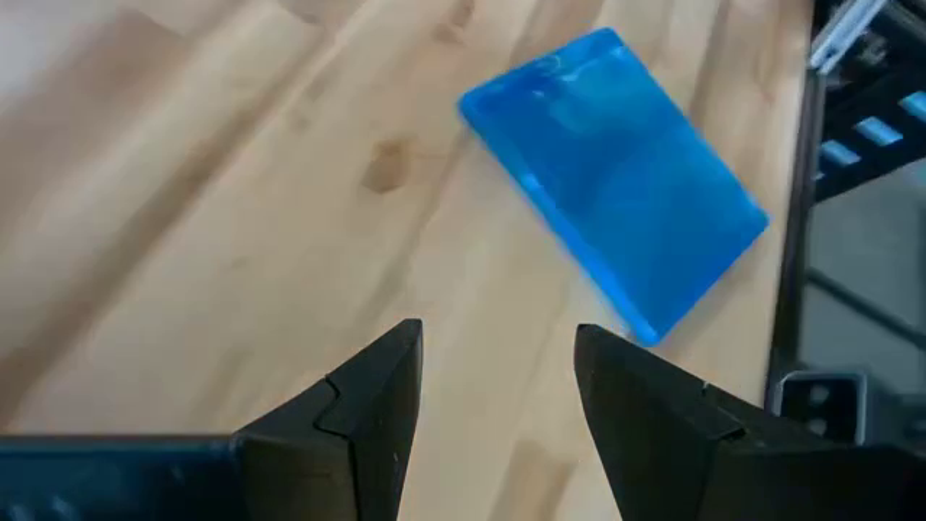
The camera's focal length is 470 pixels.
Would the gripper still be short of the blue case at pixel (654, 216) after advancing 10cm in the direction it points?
yep

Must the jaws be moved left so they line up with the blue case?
nope

